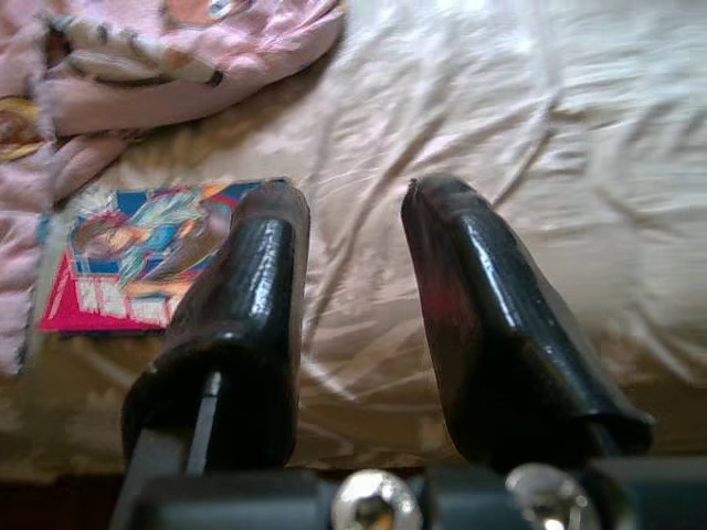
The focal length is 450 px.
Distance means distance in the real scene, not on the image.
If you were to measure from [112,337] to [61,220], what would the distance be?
0.137 meters

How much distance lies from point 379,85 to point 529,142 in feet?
0.597

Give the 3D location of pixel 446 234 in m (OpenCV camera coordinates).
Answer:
(0.015, -0.004, 0.069)

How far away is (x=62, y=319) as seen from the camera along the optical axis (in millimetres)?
358

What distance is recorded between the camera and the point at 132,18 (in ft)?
1.876

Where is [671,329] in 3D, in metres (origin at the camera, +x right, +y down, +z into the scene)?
(0.264, 0.057, 0.365)

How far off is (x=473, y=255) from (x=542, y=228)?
38.0cm

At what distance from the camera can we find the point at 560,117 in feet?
1.570

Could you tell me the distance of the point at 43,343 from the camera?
0.360 metres

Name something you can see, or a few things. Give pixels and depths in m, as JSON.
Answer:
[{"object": "book", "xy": [134, 260], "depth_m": 0.389}]

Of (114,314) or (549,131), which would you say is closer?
(114,314)

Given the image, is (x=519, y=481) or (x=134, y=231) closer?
(x=519, y=481)

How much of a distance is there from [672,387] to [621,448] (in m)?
0.389

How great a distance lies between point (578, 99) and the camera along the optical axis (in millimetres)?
492

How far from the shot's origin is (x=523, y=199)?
426 mm

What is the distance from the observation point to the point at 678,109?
18.70 inches

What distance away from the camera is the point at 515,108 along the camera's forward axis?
48.7 cm

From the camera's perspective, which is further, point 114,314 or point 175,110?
point 175,110
